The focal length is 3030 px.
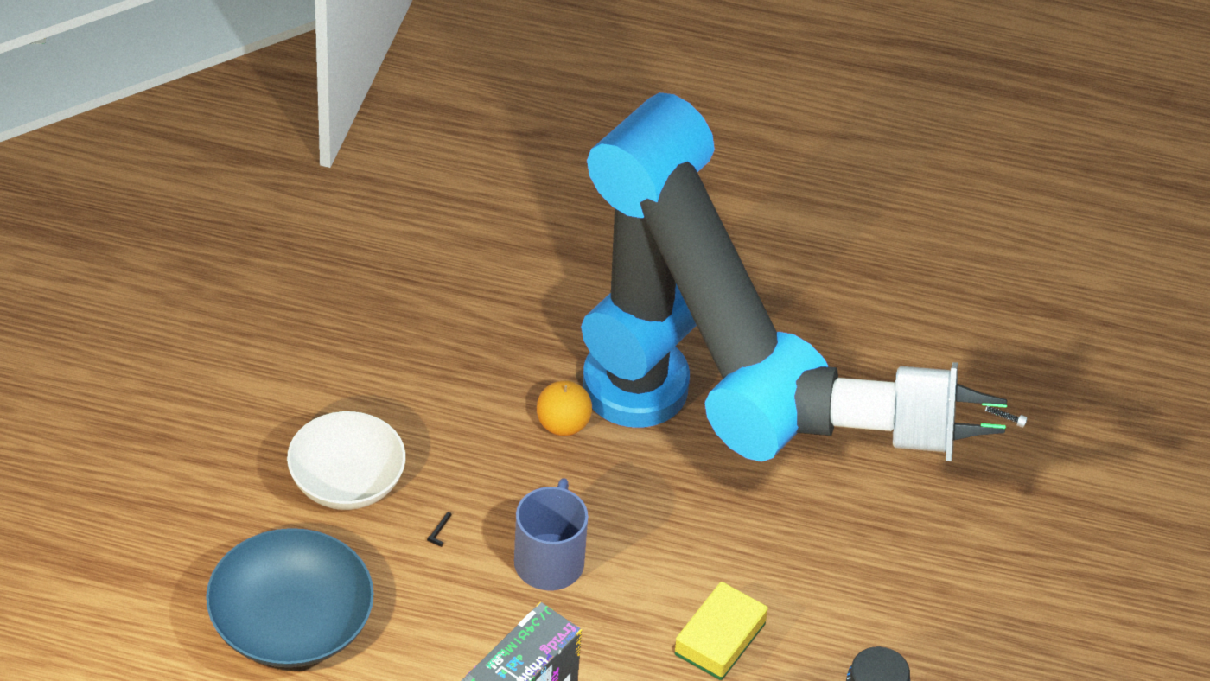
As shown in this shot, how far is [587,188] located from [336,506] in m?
0.628

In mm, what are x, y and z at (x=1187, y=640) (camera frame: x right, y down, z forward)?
(669, 345, 3478)

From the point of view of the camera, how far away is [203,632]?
11.210 feet

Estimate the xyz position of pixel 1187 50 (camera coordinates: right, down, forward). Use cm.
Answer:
(79.3, -39.5, 412.6)

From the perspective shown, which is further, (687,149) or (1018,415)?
(1018,415)

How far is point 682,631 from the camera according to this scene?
11.192 ft

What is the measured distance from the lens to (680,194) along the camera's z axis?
3331 millimetres

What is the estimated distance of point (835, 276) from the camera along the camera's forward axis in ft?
12.537

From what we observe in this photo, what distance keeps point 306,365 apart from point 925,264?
0.796m

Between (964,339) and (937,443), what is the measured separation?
513mm

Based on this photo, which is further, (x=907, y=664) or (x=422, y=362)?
(x=422, y=362)

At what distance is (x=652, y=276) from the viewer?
136.93 inches

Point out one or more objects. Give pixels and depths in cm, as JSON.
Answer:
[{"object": "hex key", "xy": [438, 529], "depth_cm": 352.1}]

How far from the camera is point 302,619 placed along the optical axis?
3430 millimetres

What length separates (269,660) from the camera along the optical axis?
3.339 meters

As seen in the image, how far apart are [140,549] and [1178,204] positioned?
4.654 feet

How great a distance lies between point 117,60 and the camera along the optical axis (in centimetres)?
398.7

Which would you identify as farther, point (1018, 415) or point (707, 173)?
point (707, 173)
